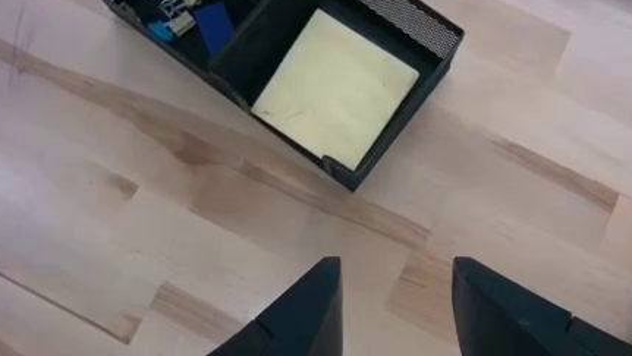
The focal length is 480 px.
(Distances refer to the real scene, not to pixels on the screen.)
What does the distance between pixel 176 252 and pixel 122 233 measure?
0.04 meters

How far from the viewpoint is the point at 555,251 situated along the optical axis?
0.28 metres

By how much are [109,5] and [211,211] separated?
0.15 metres

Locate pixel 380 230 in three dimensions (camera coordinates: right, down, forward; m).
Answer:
(0.041, 0.033, 0.296)

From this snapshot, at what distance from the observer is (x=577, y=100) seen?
0.30 m

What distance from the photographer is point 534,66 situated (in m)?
0.31

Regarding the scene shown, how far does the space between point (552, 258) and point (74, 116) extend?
0.32 m

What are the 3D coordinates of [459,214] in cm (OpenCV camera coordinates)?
(9.1, 2.3, 29.3)

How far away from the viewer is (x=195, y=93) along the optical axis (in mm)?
325

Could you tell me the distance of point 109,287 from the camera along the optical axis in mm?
305

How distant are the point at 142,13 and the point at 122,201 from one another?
125mm

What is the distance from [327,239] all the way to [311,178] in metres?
0.04

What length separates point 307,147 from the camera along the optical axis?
0.30 metres

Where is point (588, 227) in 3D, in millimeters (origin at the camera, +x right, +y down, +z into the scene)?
(172, 31, 284)

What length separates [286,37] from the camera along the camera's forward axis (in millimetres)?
306

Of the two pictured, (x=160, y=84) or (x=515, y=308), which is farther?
(x=160, y=84)

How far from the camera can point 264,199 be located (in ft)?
1.01

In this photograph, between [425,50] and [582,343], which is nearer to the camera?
[582,343]

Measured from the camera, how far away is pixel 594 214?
0.934ft

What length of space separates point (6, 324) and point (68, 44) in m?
0.18

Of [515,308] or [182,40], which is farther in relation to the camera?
[182,40]
